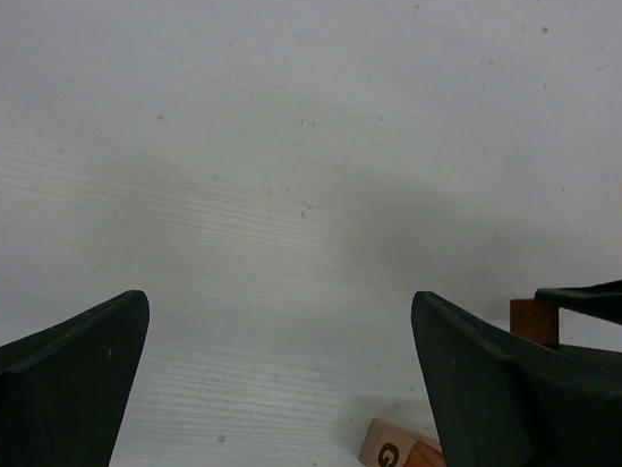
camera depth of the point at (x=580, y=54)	41 centimetres
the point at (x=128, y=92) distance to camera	25 centimetres
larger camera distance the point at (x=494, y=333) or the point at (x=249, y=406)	the point at (x=249, y=406)
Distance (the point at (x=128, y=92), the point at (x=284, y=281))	15 centimetres
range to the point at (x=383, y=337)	30 centimetres
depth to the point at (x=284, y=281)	28 centimetres
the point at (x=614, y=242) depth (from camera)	41 centimetres
